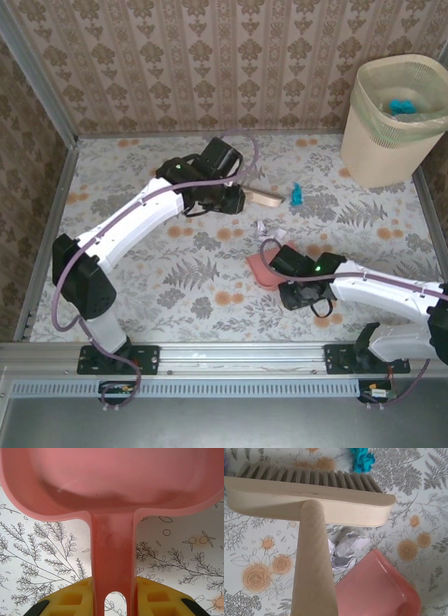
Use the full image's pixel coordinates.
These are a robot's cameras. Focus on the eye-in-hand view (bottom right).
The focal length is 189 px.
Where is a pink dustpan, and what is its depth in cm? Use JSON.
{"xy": [382, 592], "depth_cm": 32.0}
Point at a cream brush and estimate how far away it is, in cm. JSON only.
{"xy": [309, 495], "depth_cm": 15.4}
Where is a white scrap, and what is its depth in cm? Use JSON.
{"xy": [346, 551], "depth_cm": 30.8}
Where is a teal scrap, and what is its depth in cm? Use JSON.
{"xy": [361, 454], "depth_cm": 28.4}
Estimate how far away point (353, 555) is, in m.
0.311
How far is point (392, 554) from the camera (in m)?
0.326
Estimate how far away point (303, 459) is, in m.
0.298
